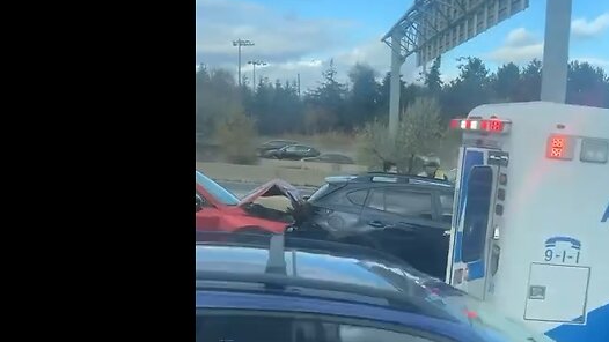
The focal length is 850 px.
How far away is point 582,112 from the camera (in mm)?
4218

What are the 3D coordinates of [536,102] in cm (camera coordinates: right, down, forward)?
(117, -36, 426)

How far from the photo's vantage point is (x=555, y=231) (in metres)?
4.31

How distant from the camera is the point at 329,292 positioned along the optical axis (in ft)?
6.41

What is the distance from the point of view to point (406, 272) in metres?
2.36

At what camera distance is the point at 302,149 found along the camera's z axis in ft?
14.3

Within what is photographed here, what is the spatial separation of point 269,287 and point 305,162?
8.71 feet

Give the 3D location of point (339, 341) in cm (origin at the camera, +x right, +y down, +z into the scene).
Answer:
(7, 37, 186)

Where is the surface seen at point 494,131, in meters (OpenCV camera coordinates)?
(1.00, -0.22, 4.46)

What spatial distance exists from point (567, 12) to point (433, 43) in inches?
26.8

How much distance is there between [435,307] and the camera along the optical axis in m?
2.01

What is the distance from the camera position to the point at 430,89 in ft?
14.2

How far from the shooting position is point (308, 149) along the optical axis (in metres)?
4.38

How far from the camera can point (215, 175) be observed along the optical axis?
166 inches
